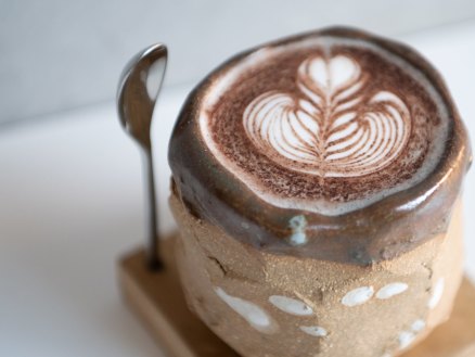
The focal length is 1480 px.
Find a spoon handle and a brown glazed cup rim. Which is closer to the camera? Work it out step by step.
Spoon handle: at (152, 216), depth ≈ 52.4 cm
Brown glazed cup rim: at (319, 229), depth ≈ 44.2 cm
Comparison: 44.2 < 52.4
Answer: brown glazed cup rim
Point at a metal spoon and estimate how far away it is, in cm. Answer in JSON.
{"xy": [141, 122], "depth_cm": 49.5}
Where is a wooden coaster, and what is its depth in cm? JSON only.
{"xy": [200, 341], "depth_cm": 51.4}
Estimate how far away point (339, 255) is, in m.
0.45
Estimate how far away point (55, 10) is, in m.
0.58
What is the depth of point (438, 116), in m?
0.48
